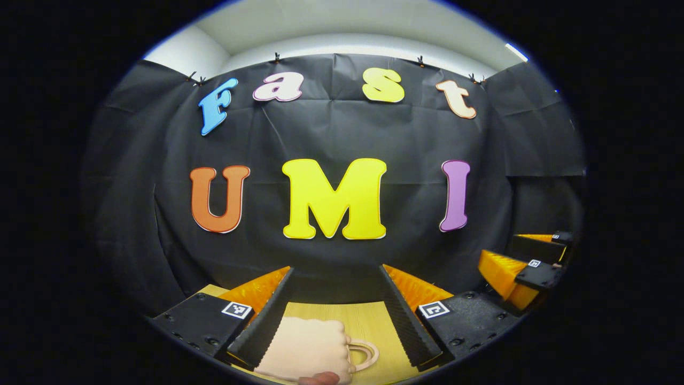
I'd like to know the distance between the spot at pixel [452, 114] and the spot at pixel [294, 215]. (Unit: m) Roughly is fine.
0.85 metres
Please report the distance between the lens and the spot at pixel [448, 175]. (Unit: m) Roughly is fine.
0.57 metres
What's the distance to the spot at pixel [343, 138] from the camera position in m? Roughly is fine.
0.57 metres
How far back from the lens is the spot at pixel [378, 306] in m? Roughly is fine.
0.55 metres
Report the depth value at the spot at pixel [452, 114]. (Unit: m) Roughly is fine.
0.59 metres
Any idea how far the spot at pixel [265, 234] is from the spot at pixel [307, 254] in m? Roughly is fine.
0.17 metres
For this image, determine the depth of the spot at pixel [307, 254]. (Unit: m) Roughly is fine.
0.54 metres
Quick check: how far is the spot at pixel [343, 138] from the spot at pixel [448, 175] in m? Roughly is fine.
0.43 metres
